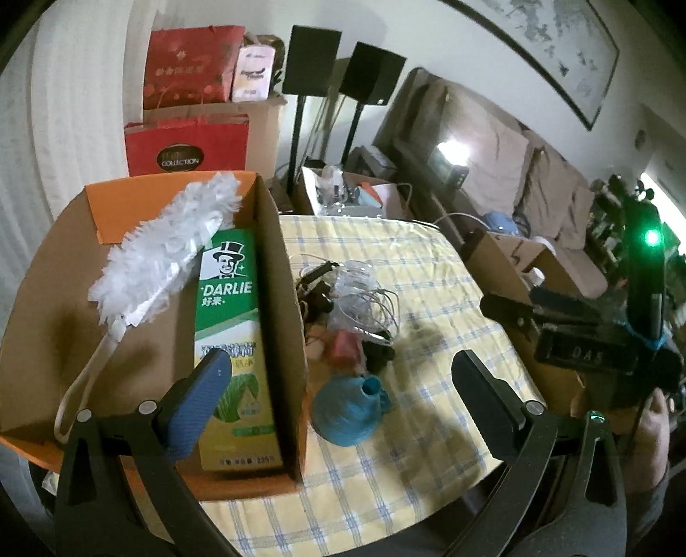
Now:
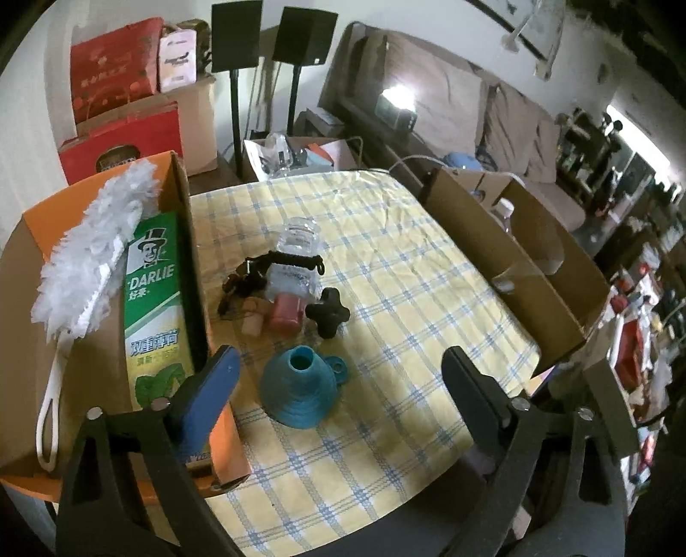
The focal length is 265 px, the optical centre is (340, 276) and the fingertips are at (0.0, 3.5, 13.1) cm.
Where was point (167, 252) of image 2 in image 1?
[245, 268]
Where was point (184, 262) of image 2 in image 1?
[260, 281]
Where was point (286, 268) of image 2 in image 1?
[345, 306]
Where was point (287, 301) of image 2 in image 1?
[346, 336]
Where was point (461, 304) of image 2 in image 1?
[487, 359]
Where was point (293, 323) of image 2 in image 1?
[351, 356]
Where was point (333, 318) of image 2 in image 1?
[382, 355]
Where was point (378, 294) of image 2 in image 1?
[421, 341]
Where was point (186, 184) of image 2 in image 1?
[267, 207]
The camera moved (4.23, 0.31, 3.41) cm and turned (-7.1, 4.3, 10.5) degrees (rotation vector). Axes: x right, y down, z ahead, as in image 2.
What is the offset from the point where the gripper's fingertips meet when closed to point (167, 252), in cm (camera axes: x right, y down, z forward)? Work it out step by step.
Match in image 1: (245, 268)
Lens distortion: too large to triangulate
Depth by eye ~ 19.7 cm
Right of the camera ~ -15.3 cm
Down from the camera ~ -2.2 cm
Offset = (right, down, depth) - fingertips = (-15.3, -2.2, 19.7) - (0.0, 3.5, 13.1) = (-15.3, -5.7, 6.6) cm
Would closing now pinch that exact spot? no
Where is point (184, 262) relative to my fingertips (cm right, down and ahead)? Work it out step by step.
Match in image 1: (260, 281)
Lens distortion: too large to triangulate
Depth by eye ~ 19.8 cm
Right of the camera ~ -13.3 cm
Down from the camera ~ -1.2 cm
Offset = (right, down, depth) - fingertips = (-13.3, -1.2, 19.8) - (0.0, 3.5, 13.1) = (-13.3, -4.7, 6.7) cm
Would closing now pinch that exact spot? no
